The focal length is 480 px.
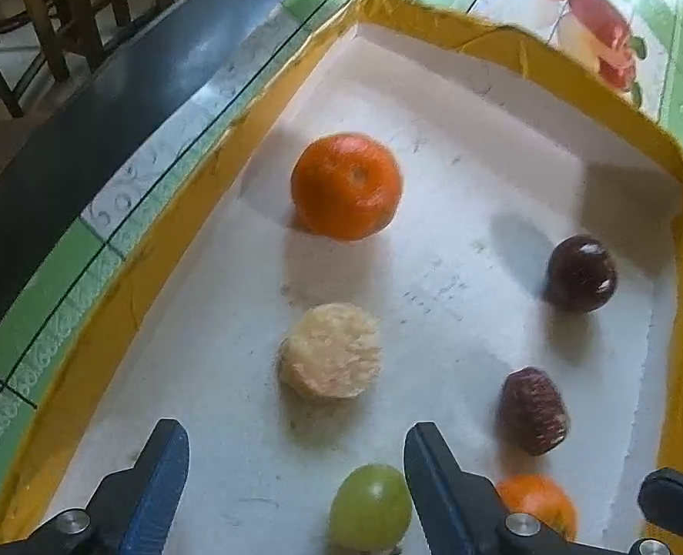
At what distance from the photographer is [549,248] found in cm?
18.7

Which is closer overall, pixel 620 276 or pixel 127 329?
pixel 127 329

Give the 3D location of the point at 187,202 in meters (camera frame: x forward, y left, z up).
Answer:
(0.127, 0.043, 0.022)

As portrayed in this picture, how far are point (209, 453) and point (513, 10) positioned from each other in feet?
0.89

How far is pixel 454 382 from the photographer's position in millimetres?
158

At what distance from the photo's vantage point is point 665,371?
16.2 cm

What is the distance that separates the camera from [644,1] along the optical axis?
0.27 meters

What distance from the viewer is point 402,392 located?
0.15m

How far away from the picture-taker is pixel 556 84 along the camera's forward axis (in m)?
0.18

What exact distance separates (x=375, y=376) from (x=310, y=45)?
0.382 ft

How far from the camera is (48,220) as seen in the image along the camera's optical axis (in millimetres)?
160

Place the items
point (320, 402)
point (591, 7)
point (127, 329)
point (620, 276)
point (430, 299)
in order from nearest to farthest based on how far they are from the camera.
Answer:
point (127, 329) → point (320, 402) → point (430, 299) → point (620, 276) → point (591, 7)

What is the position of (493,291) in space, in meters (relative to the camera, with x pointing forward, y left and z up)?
(0.174, -0.058, -0.004)

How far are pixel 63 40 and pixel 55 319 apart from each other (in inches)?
53.82

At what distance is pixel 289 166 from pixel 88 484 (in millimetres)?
132

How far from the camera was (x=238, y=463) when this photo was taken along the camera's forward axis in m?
0.14
